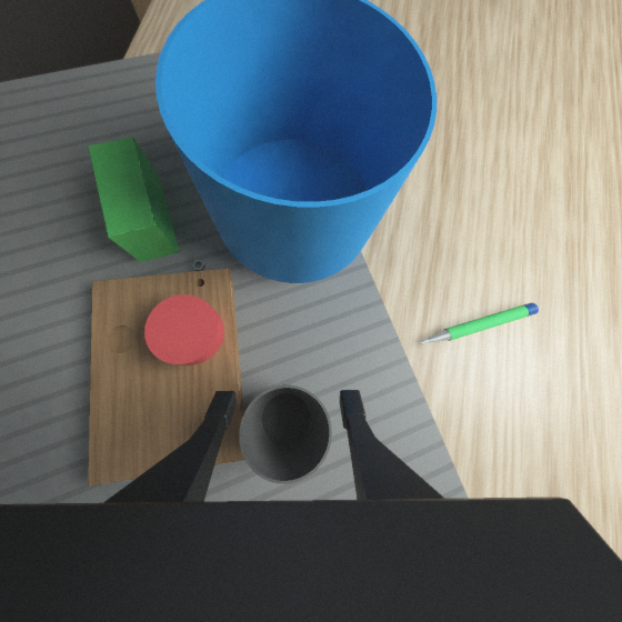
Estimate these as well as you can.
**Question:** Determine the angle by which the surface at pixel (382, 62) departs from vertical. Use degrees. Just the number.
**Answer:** 0

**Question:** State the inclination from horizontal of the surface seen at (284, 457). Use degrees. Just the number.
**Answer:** 81

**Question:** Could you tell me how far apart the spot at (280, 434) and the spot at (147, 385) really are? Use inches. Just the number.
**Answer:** 4.6

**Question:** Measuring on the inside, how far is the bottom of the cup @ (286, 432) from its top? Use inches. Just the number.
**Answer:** 2.4

